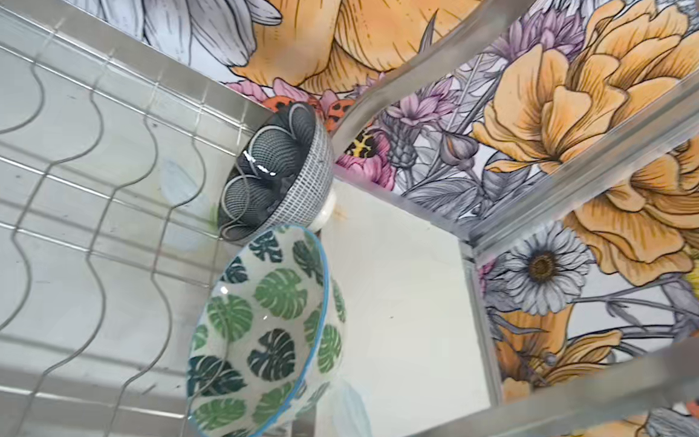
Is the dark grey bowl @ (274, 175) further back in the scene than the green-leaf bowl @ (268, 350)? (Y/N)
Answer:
Y
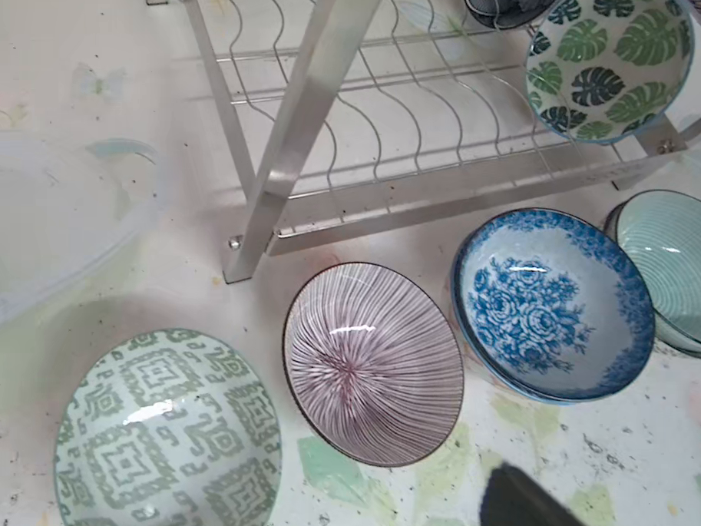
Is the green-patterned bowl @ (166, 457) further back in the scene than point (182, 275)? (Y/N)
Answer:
N
